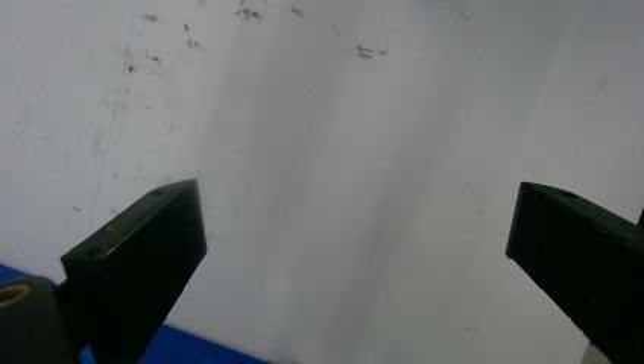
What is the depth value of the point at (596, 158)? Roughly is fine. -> I'd estimate 17 cm.
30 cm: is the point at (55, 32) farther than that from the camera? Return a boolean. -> false
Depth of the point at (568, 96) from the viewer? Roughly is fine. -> It's roughly 17 cm from the lens.
